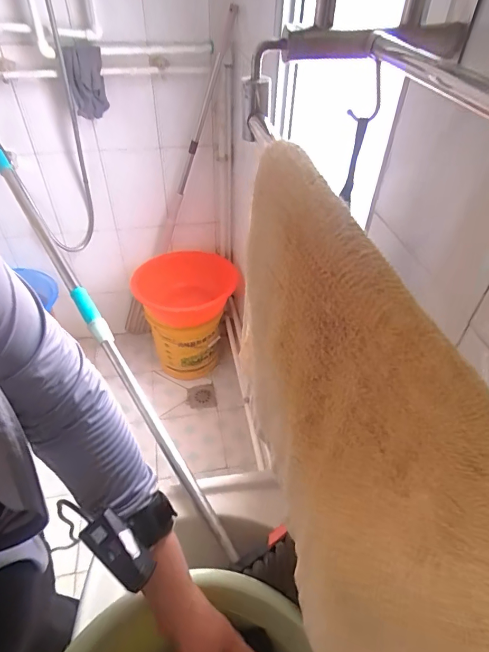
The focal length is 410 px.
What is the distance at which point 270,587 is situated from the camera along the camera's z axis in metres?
0.493

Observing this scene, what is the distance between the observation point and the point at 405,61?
0.289 m

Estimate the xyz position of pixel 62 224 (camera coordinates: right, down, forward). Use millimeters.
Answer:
(-642, -357, 1434)

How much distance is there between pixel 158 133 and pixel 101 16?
1.134 ft

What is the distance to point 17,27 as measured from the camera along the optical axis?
1035 mm

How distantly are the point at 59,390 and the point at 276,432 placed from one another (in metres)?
0.185

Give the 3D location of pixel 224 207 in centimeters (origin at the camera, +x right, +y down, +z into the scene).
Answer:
(-7.5, -43.7, 150.2)

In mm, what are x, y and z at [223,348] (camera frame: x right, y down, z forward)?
(-90, 99, 1754)

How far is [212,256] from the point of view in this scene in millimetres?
1532

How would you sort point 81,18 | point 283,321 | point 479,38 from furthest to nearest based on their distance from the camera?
point 81,18, point 479,38, point 283,321

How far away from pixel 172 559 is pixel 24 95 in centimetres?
128.0

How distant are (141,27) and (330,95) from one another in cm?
102.4

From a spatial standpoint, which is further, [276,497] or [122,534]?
[276,497]

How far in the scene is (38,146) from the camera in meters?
1.261

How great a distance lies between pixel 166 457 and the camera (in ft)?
2.050

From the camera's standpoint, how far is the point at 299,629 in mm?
472

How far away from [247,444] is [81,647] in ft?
3.665

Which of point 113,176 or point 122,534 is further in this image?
point 113,176

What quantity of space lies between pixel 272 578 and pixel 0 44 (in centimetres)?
137.3

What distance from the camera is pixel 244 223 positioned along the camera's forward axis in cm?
149.7

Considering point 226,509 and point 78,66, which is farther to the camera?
point 78,66

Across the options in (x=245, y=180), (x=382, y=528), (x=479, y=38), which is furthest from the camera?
(x=245, y=180)

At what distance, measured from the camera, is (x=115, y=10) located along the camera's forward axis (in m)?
1.147
